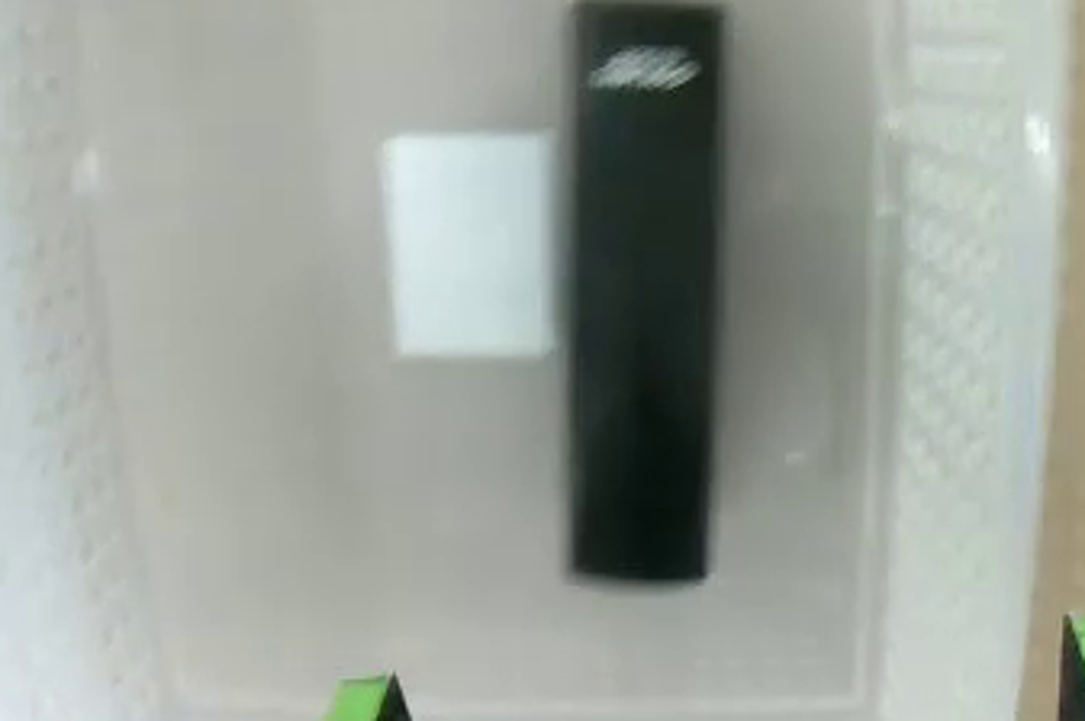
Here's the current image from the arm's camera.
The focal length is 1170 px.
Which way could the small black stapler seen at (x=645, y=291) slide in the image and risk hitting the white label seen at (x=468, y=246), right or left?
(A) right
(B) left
B
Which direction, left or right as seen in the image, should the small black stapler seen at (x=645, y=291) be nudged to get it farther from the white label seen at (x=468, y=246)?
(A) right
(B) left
A
